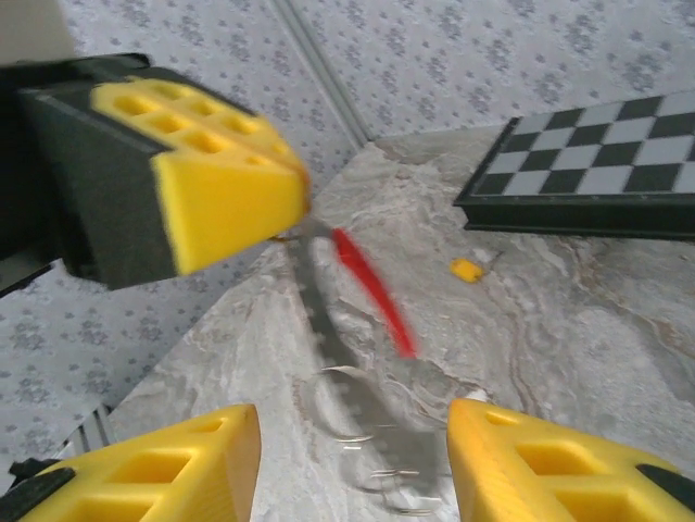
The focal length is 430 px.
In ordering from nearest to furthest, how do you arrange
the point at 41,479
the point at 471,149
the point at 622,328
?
the point at 41,479 < the point at 622,328 < the point at 471,149

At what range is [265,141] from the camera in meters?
0.13

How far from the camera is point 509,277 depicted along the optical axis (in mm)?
441

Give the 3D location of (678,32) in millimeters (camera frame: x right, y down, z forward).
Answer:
(363, -252, 464)

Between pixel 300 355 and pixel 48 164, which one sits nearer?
pixel 48 164

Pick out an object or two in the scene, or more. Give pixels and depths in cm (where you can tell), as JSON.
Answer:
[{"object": "keyring", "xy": [326, 315]}, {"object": "tiny yellow-orange key", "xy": [466, 271], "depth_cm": 47.6}]

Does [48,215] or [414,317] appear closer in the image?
[48,215]

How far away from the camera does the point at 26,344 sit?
63.7 cm

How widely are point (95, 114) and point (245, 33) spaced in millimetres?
780

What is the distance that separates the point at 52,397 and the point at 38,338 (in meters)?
0.10

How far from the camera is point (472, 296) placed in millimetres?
451

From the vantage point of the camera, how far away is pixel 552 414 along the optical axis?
0.32 m

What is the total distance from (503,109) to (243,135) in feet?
2.14

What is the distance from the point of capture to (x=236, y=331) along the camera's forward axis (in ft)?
2.13

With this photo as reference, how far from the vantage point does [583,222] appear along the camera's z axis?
1.379ft

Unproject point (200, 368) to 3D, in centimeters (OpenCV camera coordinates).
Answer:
(-22.2, 15.9, 63.2)

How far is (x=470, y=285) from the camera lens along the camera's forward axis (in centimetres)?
46.4

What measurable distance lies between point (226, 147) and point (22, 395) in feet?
2.43
